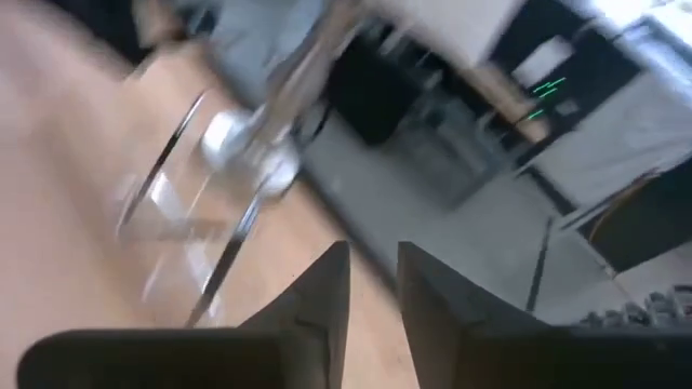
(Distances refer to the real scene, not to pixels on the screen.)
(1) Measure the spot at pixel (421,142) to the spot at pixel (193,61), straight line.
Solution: 258 cm
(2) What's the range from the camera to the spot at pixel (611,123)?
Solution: 362 cm
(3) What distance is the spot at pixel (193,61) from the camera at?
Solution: 55 cm
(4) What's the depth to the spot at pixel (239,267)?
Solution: 37 cm
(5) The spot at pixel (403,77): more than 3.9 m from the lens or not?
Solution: no
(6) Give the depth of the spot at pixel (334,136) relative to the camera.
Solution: 240 cm
